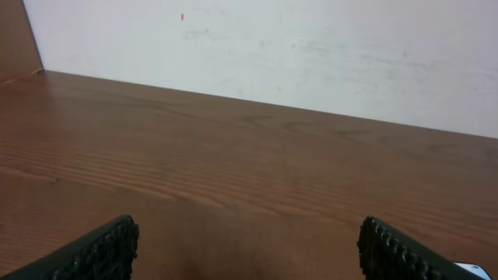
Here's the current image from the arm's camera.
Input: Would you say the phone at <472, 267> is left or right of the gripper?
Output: Right
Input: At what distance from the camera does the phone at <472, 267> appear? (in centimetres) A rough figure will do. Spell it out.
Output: Twenty-eight centimetres
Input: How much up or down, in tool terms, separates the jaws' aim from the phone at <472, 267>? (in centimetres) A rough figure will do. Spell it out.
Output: Down eighteen centimetres
